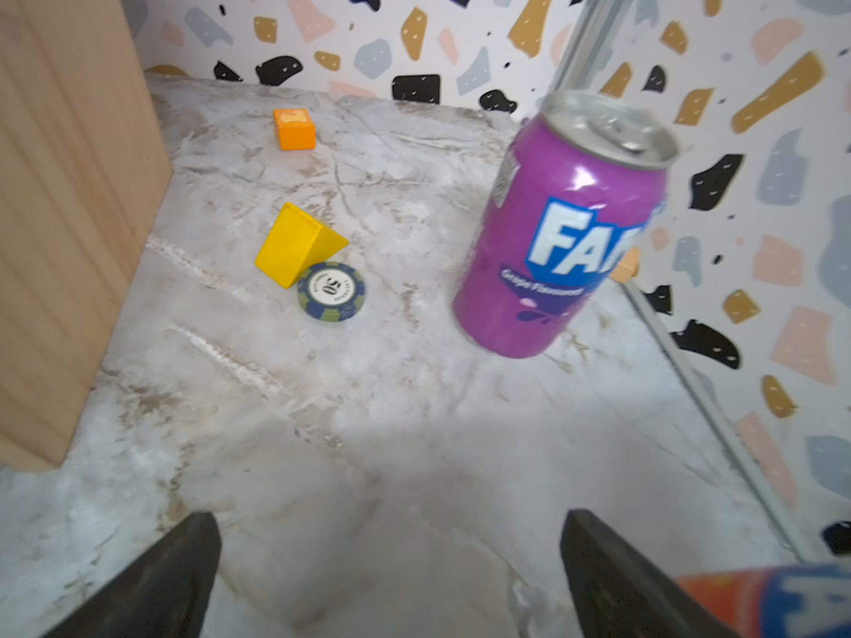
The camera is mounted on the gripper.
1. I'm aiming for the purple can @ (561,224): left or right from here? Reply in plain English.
Relative to the end effector, the purple can @ (561,224) falls on the right.
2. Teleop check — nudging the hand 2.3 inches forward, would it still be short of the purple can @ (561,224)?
yep
